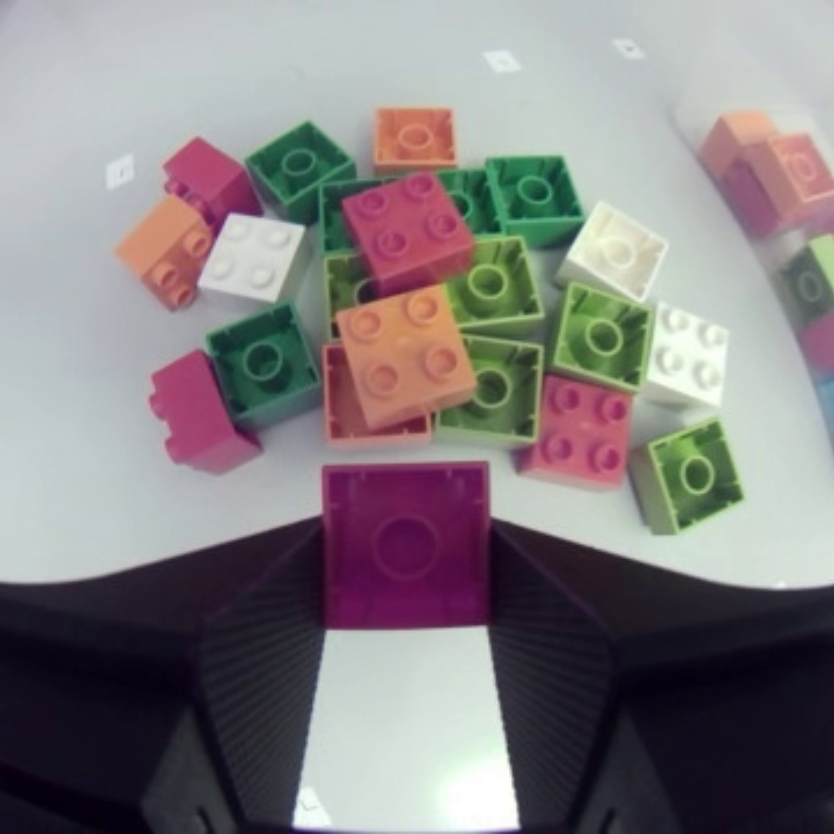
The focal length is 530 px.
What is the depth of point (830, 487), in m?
0.174
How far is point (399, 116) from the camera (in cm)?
19.3
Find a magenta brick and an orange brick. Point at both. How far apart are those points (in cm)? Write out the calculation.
Magenta brick: pixel (406, 520), depth ≈ 9.3 cm
Orange brick: pixel (401, 339), depth ≈ 14.2 cm
Gap across the image ≈ 3.7 cm
Depth gap = 14.2 − 9.3 = 4.9 cm
Straight-line distance = √(gap across the image² + depth gap²) = √(3.7² + 4.9²) = 6.1 cm
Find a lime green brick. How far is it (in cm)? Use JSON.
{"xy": [684, 478], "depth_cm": 15.4}
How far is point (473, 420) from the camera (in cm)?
16.6
